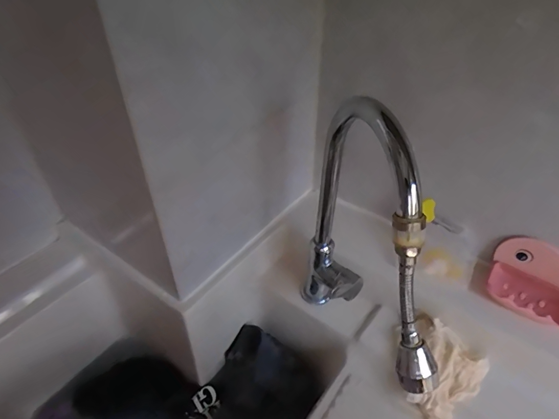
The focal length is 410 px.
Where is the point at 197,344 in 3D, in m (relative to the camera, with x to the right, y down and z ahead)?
(-0.130, 0.217, 0.658)

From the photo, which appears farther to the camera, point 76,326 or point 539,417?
point 76,326

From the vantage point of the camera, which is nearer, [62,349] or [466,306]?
[466,306]

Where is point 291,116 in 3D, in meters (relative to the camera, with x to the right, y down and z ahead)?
(0.019, -0.142, 0.620)

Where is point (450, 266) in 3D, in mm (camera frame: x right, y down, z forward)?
(269, 89, 624)

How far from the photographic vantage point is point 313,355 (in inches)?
26.11

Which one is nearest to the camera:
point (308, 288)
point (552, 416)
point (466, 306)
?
point (552, 416)

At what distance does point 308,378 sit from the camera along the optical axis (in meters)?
0.651

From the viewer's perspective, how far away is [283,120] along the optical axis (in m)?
0.605

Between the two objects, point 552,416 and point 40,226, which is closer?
point 552,416

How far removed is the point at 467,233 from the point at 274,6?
0.432 metres

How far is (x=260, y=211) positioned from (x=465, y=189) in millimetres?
318

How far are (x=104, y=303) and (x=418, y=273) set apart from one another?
21.86 inches

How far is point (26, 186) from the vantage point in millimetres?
728

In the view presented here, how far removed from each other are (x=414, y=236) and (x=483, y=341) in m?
0.322

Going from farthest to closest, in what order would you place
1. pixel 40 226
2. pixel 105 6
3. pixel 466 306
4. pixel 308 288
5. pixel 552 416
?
pixel 40 226
pixel 308 288
pixel 466 306
pixel 552 416
pixel 105 6

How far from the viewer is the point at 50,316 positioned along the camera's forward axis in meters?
0.685

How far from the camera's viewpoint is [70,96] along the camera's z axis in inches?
23.59

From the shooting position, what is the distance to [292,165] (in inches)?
27.36

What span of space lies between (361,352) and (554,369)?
0.822 feet

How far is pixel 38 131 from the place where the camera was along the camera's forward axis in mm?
650

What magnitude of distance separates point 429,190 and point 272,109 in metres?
0.271

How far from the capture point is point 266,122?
1.874ft
